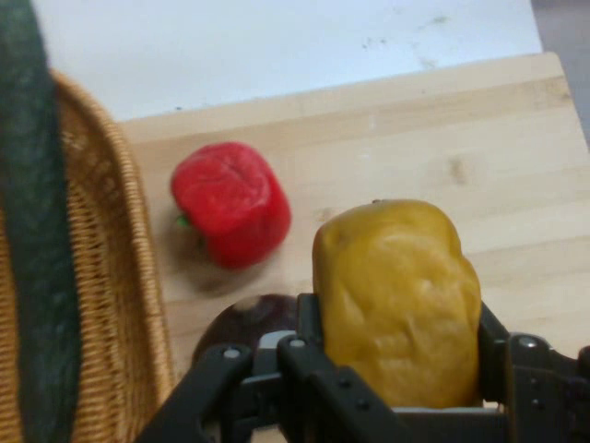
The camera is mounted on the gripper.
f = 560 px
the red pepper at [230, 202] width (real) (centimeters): 5.6
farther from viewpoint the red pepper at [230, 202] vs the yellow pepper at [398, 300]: red pepper
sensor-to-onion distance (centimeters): 31.1
